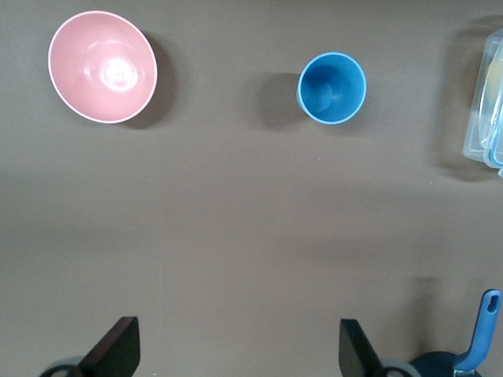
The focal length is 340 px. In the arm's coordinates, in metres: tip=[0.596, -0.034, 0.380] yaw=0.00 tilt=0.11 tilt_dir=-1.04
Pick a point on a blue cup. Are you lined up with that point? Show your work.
Blue cup: pixel (332, 84)
Going straight down, the gripper lands at: (242, 190)
Offset right in the image: about 0.135 m
Offset up in the image: about 0.157 m
Image right, in the arm's axes = (cos(yaw), sin(yaw)) = (cos(0.00), sin(0.00)) = (1.000, 0.000)
Image up, in the arm's axes = (-sin(yaw), cos(yaw)) = (0.000, 1.000)
Move = offset right * image right + offset up * image up = 0.135 * (1.000, 0.000) + 0.157 * (0.000, 1.000) = (0.135, 0.157) m
New position = tip + move = (0.596, -0.034) + (0.135, 0.157) = (0.731, 0.123) m
Length of the move = sqrt(0.135^2 + 0.157^2) = 0.207 m
Lined up (within 0.02 m)? 0.207 >= 0.02, so no
